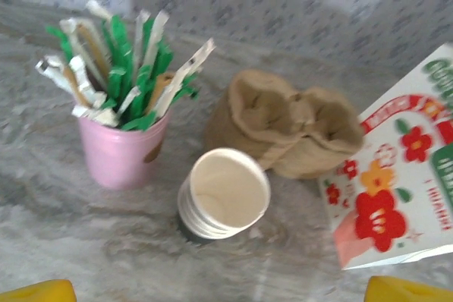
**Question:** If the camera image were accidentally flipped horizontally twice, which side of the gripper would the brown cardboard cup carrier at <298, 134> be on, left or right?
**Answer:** Right

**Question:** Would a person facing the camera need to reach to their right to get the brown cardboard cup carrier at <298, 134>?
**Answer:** No

